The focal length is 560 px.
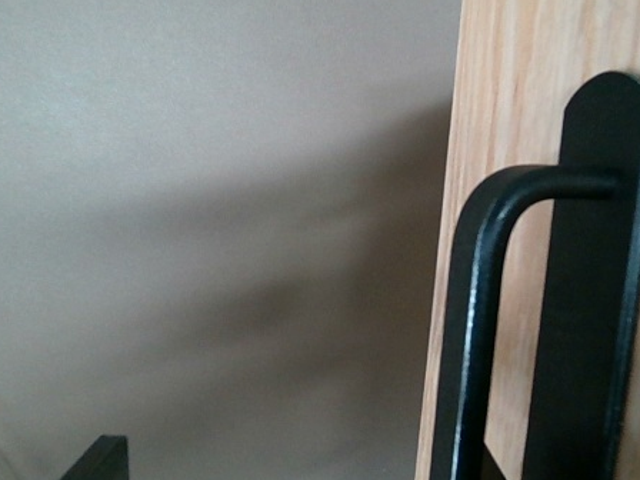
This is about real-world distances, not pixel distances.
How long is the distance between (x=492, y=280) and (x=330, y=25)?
28.5cm

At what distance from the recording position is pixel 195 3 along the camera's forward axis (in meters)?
0.34

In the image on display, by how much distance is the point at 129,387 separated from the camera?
36.9cm

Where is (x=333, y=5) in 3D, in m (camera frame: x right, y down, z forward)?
(0.009, -0.150, 0.354)

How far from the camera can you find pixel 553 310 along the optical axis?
0.14 m

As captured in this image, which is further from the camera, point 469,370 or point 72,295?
point 72,295

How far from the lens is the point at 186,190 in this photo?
354mm

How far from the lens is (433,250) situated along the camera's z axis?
0.40m

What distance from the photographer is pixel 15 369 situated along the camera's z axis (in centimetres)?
35.0

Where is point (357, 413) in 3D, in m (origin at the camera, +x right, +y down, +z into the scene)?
(0.028, 0.130, 0.414)

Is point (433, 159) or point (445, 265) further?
point (433, 159)

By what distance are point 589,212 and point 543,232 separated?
0.02m

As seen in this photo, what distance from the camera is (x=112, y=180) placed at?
13.48 inches

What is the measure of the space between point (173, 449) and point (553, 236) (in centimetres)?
32.5

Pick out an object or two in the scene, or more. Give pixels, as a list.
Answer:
- thin black wire handle [466,363]

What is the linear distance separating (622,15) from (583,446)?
102 millimetres

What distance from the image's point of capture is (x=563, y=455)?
13.6 centimetres

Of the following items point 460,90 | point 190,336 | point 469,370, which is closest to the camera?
point 469,370
